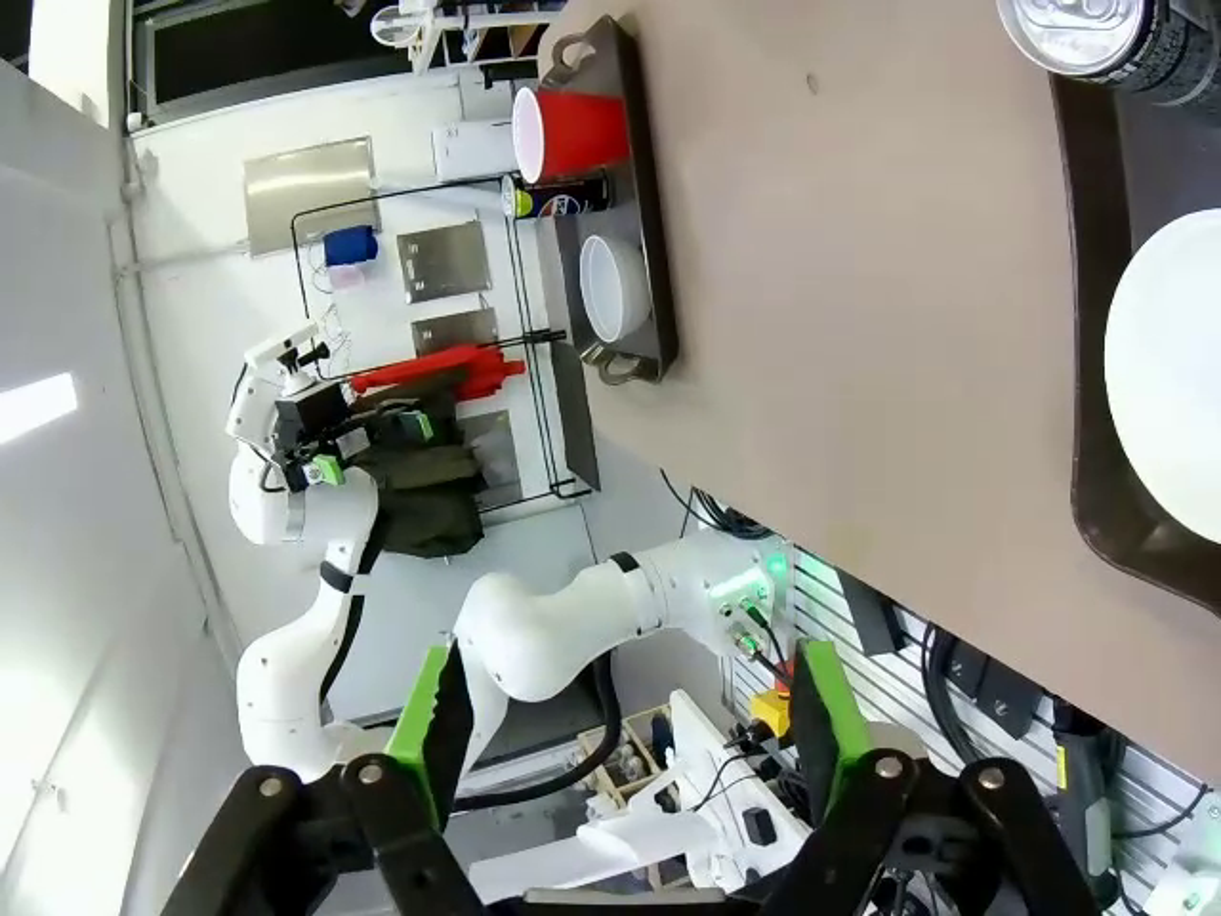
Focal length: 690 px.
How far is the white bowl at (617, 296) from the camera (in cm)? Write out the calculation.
True size ≈ 10.8 cm
Edges: (607, 237), (622, 339)
Apparent size = √((622 − 607)² + (339 − 237)²) = 103 px
Depth = focal length × true size / apparent size = 690 × 10.8 / 103 = 72.3 cm
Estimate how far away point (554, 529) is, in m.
5.429
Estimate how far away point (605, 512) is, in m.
5.027
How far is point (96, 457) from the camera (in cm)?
310.6
